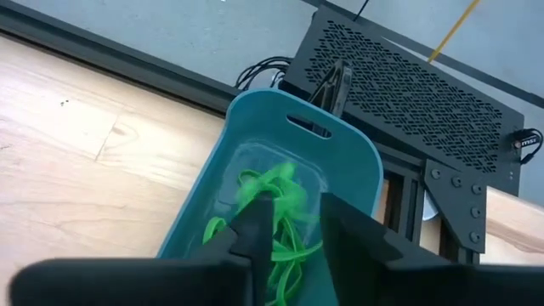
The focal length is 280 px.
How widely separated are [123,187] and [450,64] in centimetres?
185.0

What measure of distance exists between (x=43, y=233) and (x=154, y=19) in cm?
110.1

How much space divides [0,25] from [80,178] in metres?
0.119

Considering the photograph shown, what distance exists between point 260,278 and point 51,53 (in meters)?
0.235

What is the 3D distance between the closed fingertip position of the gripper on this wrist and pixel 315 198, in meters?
0.107

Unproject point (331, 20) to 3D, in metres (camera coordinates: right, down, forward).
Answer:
(0.137, -0.316, 0.652)

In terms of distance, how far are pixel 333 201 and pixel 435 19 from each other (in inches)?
78.91

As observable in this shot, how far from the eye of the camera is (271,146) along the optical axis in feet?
0.708

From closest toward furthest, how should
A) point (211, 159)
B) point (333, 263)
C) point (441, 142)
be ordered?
point (333, 263), point (211, 159), point (441, 142)

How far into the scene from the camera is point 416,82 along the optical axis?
65.6 centimetres

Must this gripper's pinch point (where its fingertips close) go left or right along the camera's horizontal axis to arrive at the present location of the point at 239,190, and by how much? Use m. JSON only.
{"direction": "left", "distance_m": 0.036}

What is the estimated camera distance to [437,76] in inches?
26.67

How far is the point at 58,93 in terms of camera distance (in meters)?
0.197

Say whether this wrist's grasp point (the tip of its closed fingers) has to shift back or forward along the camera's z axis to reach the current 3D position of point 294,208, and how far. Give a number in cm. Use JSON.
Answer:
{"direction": "forward", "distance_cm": 8.3}

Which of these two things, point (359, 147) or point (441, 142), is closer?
point (359, 147)

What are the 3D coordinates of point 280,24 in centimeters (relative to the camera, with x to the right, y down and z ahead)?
(2.6, -57.0, 120.9)

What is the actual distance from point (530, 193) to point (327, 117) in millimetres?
1664

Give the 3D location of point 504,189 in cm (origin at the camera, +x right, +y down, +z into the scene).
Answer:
(52.5, 8.2, 62.2)

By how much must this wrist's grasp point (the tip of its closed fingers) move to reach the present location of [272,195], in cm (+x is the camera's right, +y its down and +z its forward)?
(-1.2, 0.9, 7.7)

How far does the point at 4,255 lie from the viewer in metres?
0.164

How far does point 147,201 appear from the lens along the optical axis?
0.623 feet

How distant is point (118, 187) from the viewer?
0.188 metres

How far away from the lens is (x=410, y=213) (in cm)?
21.7

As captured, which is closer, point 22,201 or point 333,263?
point 333,263

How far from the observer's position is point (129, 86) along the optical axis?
0.689ft

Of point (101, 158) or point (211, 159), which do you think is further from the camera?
point (101, 158)

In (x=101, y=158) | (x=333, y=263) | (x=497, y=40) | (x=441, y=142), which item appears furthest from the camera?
(x=497, y=40)
